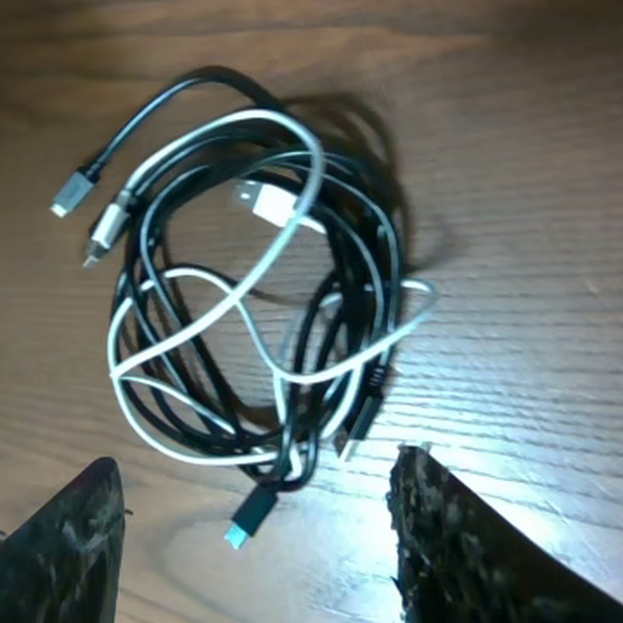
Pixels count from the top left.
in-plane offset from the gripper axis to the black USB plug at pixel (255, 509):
0.4 cm to the right; 10.3 cm down
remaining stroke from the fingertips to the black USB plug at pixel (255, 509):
10.7 cm
